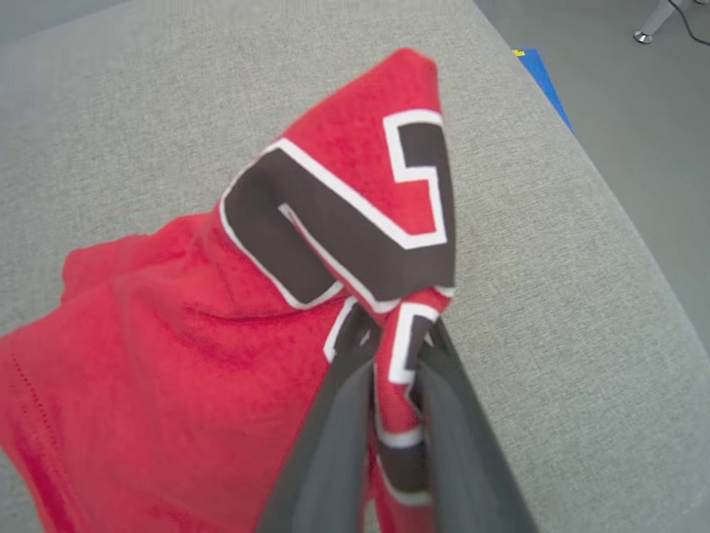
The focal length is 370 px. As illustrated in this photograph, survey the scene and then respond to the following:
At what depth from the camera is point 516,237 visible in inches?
7.84

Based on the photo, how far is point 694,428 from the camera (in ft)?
0.528

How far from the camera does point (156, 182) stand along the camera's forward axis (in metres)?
0.224

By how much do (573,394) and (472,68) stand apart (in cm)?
21.7

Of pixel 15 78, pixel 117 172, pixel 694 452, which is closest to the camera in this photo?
pixel 694 452

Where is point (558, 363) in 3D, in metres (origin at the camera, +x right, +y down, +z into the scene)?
(0.103, 0.049, 0.176)

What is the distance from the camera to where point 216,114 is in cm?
24.2

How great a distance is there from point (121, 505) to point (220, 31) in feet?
0.991

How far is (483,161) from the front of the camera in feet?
0.715

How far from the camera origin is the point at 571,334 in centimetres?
18.0

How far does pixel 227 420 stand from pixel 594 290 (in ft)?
0.623

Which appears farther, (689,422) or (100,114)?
(100,114)

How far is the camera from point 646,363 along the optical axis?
6.77 inches

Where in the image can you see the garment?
(206, 332)

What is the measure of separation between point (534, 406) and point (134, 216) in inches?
9.41

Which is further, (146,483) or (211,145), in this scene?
(211,145)

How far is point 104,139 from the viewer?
239 mm

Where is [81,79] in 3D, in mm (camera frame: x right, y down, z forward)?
(-194, -133, 264)
